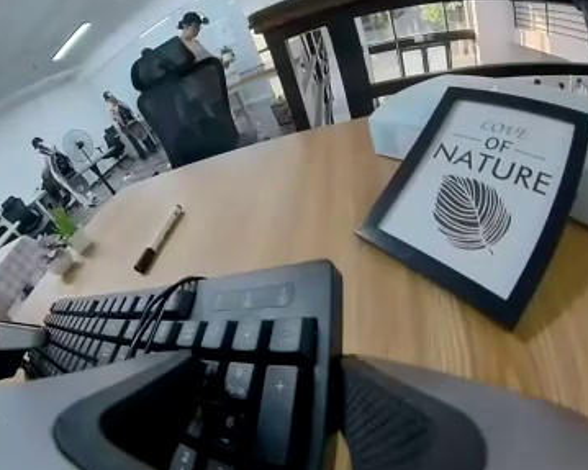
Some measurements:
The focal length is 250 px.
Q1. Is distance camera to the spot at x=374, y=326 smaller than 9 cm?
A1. No.

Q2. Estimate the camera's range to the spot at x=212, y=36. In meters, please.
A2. Approx. 3.826 m.

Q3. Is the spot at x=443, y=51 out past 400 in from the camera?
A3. No.

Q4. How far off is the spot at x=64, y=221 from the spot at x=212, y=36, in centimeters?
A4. Approx. 524.8 cm.

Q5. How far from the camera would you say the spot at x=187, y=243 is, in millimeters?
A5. Approx. 331 mm.

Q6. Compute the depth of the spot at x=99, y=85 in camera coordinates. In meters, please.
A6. Approx. 4.037 m.

